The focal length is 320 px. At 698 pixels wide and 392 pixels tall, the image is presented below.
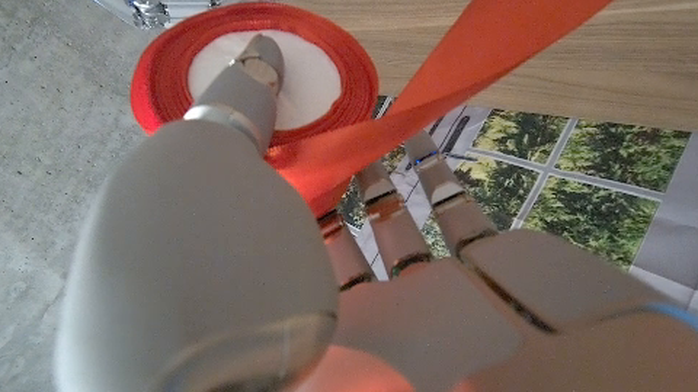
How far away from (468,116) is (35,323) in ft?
3.977

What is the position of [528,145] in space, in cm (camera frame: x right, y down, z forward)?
(26.4, -6.9, 51.4)

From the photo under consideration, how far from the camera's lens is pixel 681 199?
40.2cm

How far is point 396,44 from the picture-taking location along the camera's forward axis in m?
0.559

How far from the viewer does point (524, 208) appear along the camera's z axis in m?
0.472

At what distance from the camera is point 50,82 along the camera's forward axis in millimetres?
729

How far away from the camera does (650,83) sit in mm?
400

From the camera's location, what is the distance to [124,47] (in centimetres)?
82.3

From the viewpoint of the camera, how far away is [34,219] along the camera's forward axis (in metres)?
0.770

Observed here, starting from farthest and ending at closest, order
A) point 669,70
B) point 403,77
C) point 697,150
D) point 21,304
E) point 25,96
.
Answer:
point 21,304, point 25,96, point 403,77, point 697,150, point 669,70

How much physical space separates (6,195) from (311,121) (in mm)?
1027

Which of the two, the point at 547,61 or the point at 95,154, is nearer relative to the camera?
the point at 547,61

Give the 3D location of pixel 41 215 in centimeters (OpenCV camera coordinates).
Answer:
(-81.8, 4.7, 77.8)

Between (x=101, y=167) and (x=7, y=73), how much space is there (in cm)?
27.2

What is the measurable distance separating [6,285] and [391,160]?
103.0 centimetres

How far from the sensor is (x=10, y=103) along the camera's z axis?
0.686 meters

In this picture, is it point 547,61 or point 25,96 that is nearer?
point 547,61

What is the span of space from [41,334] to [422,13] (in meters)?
1.221

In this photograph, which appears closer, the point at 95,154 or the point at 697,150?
the point at 697,150

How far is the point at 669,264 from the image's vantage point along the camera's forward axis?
1.241 feet

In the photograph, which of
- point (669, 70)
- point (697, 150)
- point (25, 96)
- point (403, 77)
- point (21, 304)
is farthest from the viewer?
point (21, 304)

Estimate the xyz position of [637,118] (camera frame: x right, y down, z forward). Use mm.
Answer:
(359, -90, 449)

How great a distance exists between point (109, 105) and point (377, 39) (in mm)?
750
